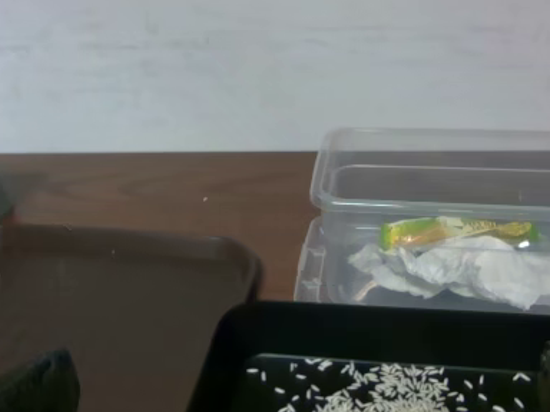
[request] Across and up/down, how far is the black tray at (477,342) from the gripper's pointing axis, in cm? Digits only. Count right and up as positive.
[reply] 11.4, -12.4
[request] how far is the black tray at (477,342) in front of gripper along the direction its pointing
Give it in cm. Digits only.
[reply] 16.4
